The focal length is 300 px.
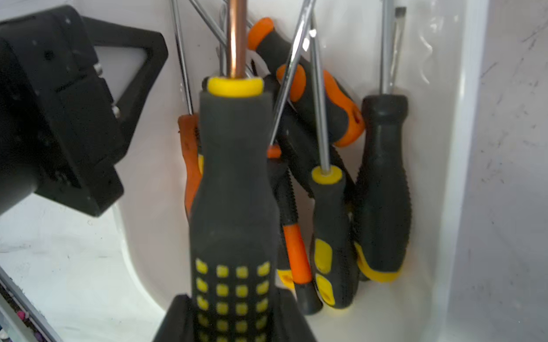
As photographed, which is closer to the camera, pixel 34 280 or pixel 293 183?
pixel 293 183

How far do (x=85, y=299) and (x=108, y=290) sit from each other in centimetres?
2.5

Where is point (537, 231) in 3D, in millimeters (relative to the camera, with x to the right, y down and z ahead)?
(147, 30, 197)

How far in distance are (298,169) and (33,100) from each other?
12.5cm

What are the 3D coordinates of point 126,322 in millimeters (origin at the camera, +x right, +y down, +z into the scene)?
(-122, 115, 238)

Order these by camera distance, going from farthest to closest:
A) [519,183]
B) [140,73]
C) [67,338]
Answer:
[67,338]
[519,183]
[140,73]

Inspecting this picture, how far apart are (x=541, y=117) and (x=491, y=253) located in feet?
0.279

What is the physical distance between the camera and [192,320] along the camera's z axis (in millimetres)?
74

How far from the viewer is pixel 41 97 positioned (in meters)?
0.087

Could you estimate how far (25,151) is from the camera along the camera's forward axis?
0.331ft

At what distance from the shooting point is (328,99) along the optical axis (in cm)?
15.5

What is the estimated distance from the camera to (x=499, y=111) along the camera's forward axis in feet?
0.694

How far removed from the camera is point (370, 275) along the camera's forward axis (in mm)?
161

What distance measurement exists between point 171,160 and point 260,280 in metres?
0.147

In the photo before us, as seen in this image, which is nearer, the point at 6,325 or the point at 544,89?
the point at 544,89

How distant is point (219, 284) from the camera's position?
0.233 ft

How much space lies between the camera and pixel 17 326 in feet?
0.861
